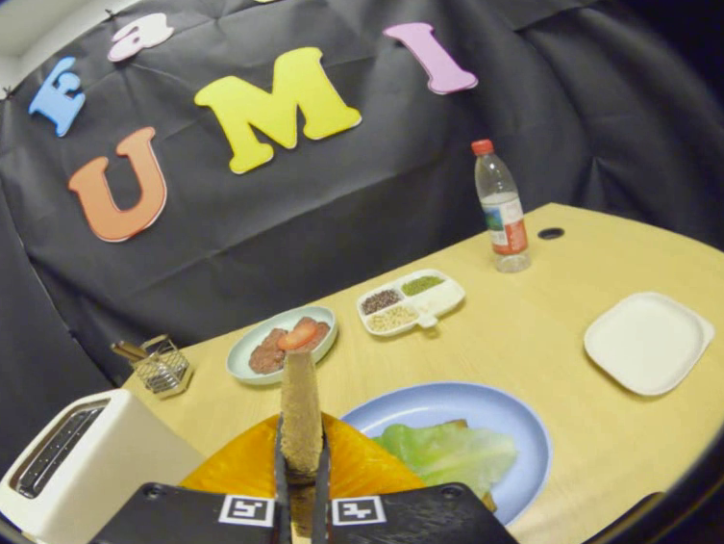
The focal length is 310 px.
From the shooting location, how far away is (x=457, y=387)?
0.827 feet

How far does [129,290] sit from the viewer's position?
26.39 inches

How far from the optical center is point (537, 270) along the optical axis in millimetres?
448

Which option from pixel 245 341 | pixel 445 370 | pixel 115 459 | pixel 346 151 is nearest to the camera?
pixel 115 459

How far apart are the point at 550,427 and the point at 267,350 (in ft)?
1.406

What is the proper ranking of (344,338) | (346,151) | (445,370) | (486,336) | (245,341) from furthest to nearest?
(346,151) > (245,341) > (344,338) > (486,336) > (445,370)

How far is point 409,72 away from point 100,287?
1.102m

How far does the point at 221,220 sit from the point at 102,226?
0.371m

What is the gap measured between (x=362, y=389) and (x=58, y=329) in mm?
918

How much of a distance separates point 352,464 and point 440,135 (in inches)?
32.92

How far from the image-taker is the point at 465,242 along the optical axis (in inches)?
26.35

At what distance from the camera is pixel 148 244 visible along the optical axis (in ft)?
2.187

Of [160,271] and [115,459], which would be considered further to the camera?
[160,271]

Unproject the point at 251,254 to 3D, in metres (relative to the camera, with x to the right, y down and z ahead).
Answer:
(-0.271, -0.050, 0.731)

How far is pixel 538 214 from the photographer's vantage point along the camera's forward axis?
0.674 metres

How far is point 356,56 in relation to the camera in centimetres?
63.8

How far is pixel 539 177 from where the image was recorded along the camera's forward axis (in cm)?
79.6

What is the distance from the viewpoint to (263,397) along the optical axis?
14.72 inches

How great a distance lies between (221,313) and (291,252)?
10.39 inches

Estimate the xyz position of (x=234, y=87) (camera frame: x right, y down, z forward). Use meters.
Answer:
(-0.306, -0.560, 0.615)

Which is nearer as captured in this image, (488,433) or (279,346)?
(488,433)

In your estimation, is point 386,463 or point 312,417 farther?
point 312,417

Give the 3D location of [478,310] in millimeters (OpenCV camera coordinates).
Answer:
(166, 60, 413)
